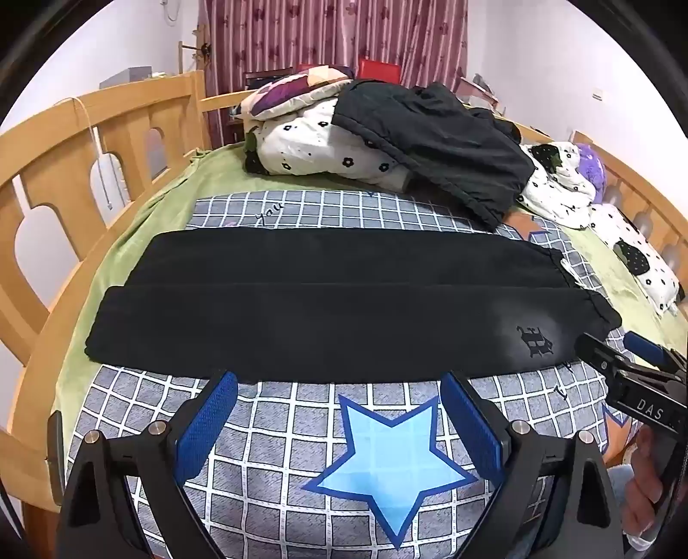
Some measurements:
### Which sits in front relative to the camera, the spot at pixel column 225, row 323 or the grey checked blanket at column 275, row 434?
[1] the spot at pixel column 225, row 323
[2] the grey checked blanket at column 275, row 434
2

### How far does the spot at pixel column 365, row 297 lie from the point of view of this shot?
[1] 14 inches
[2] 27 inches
1

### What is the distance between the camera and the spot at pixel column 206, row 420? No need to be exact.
3 inches

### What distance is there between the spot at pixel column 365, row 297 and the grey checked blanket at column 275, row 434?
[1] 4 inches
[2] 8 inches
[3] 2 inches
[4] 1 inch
2

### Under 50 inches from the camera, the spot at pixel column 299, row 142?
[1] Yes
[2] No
1

